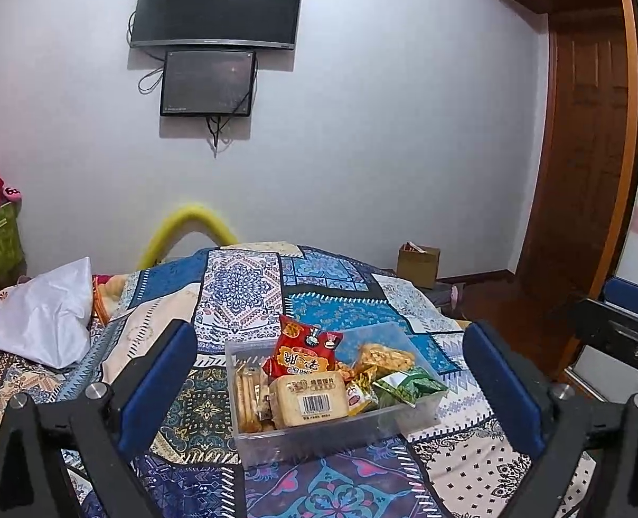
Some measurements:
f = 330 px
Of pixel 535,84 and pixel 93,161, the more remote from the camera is pixel 535,84.
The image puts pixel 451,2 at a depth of 1.28 meters.
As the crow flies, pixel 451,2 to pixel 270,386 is 1.98 meters.
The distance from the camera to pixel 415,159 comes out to 1.60 meters.
